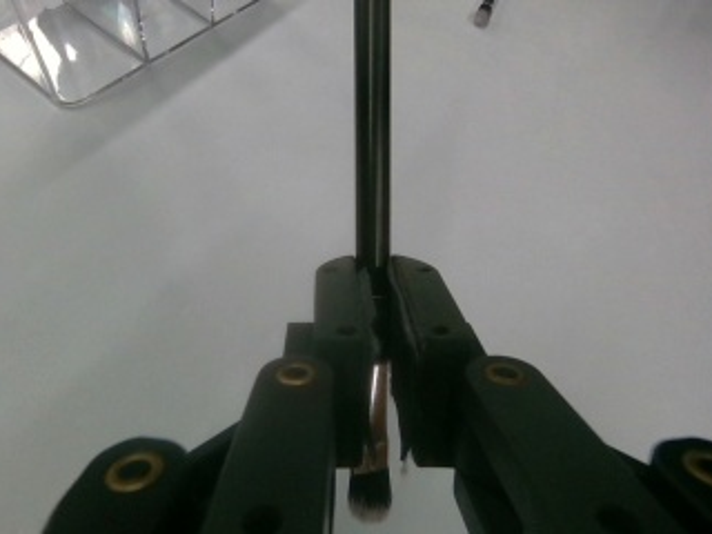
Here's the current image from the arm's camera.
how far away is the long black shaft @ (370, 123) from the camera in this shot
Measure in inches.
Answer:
Roughly 3.3 inches.
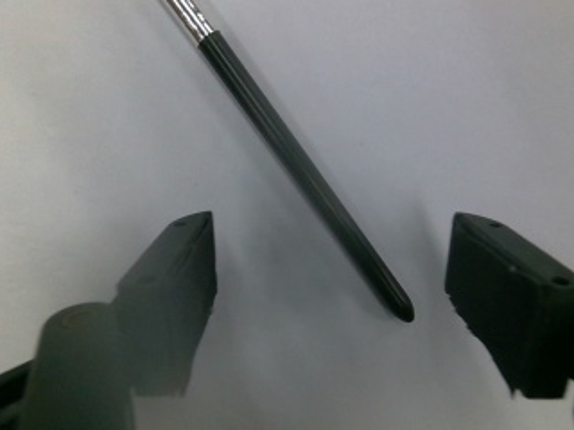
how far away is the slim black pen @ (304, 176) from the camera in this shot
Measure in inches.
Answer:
Roughly 4.6 inches.
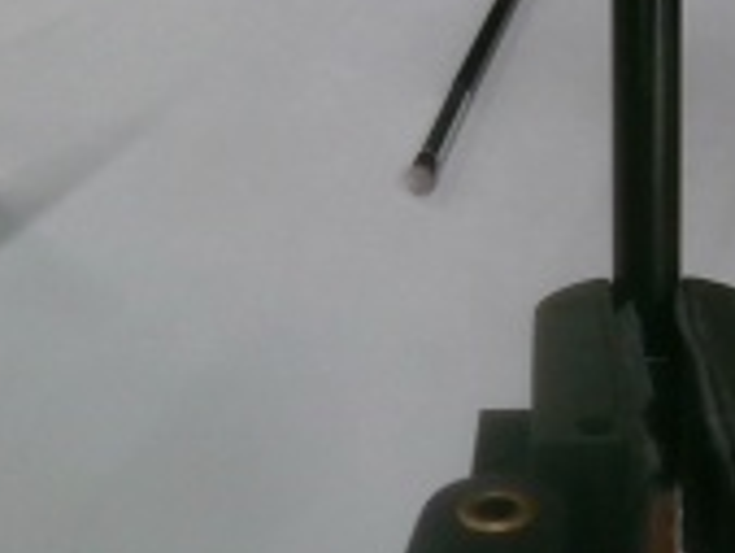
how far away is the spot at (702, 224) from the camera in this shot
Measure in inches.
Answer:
Roughly 11.8 inches.
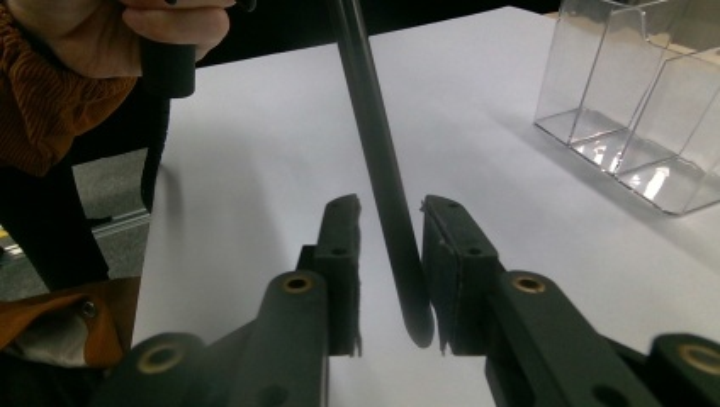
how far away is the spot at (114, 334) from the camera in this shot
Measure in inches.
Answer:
Roughly 10.5 inches.
